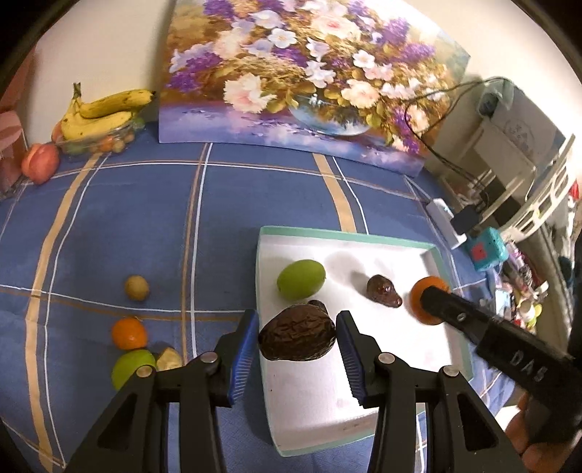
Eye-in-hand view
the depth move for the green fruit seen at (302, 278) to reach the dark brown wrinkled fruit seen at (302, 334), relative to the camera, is closer
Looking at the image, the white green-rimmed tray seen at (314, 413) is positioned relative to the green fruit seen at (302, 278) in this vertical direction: down.
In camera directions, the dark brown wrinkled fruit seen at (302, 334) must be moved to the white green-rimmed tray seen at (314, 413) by 0.015 m right, 0.114 m down and 0.070 m forward.
